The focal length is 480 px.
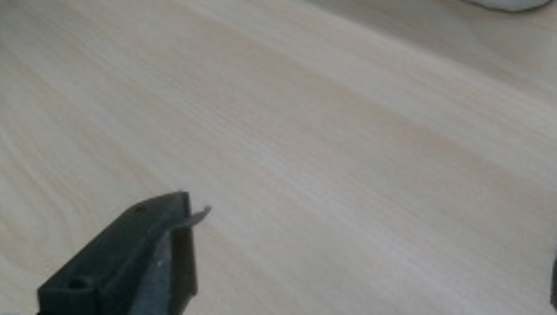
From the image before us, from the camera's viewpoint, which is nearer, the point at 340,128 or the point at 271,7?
the point at 340,128

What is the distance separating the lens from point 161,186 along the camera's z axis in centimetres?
19.5

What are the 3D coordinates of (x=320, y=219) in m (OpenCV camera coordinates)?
(0.015, 0.021, 0.165)

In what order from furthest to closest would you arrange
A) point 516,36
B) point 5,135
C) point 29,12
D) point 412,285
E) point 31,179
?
point 29,12, point 5,135, point 31,179, point 516,36, point 412,285

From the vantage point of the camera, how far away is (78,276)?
0.224 ft

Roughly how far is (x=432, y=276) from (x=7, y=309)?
0.490 ft

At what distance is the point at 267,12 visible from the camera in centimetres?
24.8

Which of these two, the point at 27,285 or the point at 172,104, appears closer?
the point at 27,285

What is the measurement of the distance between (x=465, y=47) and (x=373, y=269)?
106 millimetres

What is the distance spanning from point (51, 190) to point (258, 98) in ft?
0.313

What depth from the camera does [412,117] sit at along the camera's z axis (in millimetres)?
180

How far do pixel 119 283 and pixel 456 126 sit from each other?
13.8 cm

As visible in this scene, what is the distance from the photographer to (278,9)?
0.247 meters

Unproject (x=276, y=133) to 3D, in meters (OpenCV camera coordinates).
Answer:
(0.000, -0.010, 0.195)

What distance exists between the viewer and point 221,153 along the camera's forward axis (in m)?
0.197

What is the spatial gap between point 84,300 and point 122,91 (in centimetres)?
18.9

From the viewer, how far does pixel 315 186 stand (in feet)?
0.570

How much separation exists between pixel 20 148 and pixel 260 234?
0.440 ft

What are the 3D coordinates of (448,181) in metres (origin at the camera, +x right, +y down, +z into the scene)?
(0.058, 0.008, 0.159)

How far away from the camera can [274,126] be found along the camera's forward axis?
0.198 metres

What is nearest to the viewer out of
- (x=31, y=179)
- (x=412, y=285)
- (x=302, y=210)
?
(x=412, y=285)

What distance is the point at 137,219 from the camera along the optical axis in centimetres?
8.7
